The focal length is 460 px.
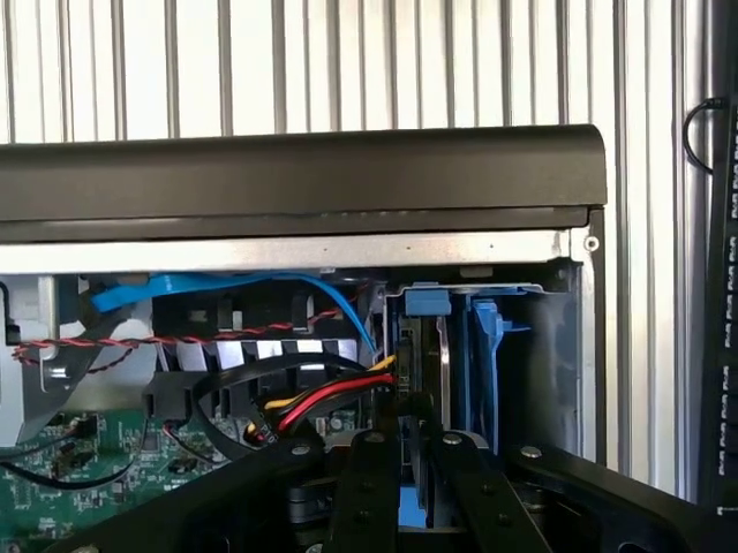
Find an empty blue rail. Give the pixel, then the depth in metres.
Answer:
(484,347), 0.195 metres

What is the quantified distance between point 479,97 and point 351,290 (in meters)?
0.194

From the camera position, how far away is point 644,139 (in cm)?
31.7

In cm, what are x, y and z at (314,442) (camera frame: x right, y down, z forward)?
(-1.3, 3.8, 10.6)

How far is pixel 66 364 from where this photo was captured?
6.76 inches

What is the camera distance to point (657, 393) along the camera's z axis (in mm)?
323

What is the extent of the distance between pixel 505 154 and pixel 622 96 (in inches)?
9.06

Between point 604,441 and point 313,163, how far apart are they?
0.138m

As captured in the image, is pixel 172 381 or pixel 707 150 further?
pixel 707 150

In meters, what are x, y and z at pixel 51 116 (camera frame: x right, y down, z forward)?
(-0.236, -0.122, 0.333)

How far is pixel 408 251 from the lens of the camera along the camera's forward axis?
154 mm

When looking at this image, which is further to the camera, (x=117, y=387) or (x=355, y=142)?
(x=117, y=387)

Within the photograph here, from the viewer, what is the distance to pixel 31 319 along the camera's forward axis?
0.232 m

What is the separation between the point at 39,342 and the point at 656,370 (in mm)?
366

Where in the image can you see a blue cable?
[205, 281]

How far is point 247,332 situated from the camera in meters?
0.217

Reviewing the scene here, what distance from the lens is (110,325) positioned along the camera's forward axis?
203mm

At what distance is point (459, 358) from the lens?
8.19 inches

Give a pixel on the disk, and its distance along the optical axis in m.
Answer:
[426, 351], 0.173 m

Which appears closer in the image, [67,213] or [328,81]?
[67,213]
